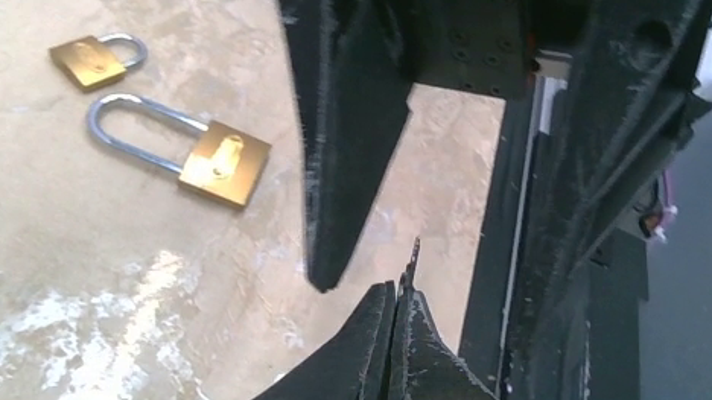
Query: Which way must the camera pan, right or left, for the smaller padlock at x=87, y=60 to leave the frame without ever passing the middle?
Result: right
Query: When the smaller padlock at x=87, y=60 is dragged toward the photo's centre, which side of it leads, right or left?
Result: right
